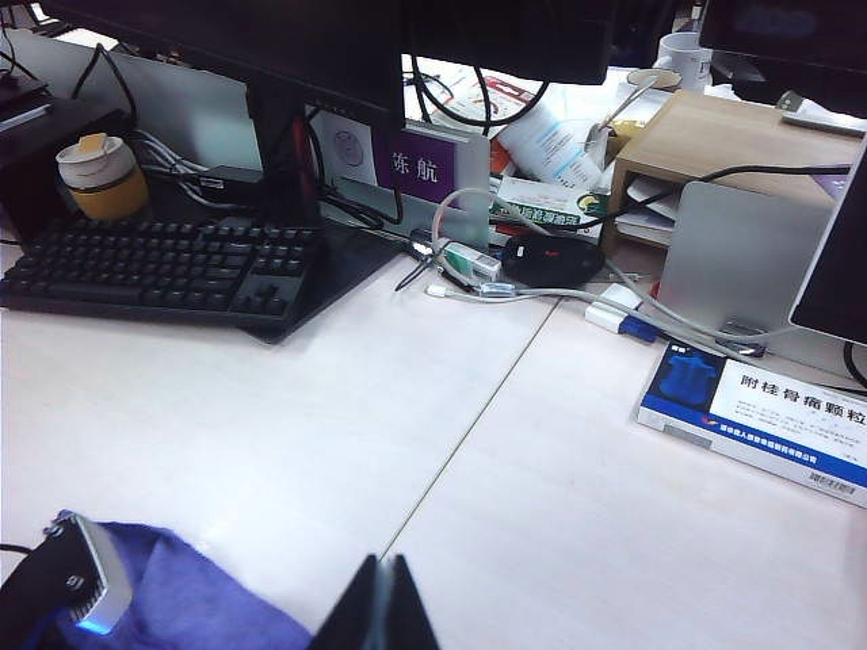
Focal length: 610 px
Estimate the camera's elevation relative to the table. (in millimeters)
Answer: 446 millimeters.
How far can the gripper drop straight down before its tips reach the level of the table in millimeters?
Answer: 354 millimeters.
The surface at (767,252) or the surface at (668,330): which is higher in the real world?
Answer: The surface at (767,252).
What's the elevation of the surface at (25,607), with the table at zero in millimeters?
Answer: 142 millimeters.
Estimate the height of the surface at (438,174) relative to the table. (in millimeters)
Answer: 112 millimeters.
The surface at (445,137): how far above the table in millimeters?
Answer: 158 millimeters.
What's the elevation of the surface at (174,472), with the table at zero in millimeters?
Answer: 0 millimeters.
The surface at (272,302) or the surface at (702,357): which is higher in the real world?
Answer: The surface at (272,302).
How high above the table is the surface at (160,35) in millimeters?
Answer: 275 millimeters.
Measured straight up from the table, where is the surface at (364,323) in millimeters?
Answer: 0 millimeters.
